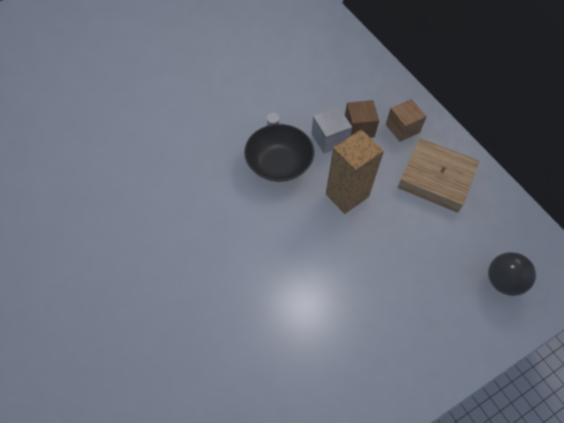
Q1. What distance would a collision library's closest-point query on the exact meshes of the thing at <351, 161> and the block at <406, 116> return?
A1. 115 millimetres

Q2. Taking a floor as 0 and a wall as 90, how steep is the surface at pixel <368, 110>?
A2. 0 degrees

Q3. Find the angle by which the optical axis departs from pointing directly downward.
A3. 29 degrees

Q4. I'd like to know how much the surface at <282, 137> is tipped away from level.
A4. 47 degrees

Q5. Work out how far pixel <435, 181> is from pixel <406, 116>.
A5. 121 millimetres

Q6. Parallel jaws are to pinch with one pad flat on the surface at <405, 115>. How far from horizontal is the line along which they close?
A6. 90 degrees

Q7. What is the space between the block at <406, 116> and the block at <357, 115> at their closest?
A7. 25 millimetres

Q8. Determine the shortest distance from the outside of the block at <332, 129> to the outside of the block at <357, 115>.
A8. 5 millimetres

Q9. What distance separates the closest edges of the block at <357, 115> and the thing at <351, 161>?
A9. 76 millimetres

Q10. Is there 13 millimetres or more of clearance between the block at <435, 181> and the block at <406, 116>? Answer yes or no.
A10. yes

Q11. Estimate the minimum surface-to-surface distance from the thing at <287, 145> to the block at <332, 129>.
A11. 19 millimetres

